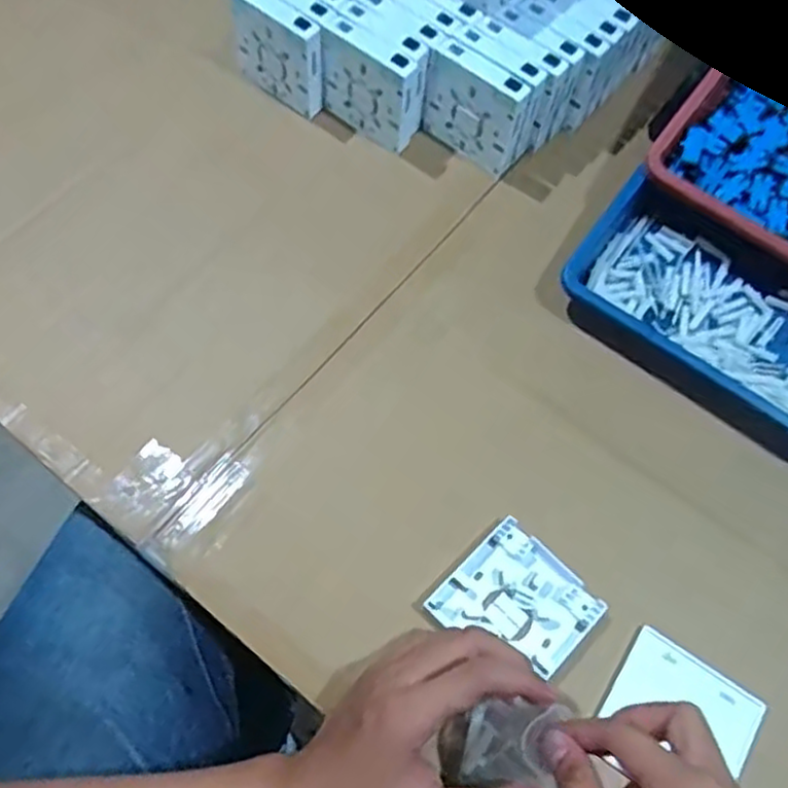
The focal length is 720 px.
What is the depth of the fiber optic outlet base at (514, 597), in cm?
47.1
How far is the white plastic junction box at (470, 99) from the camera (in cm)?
61.0
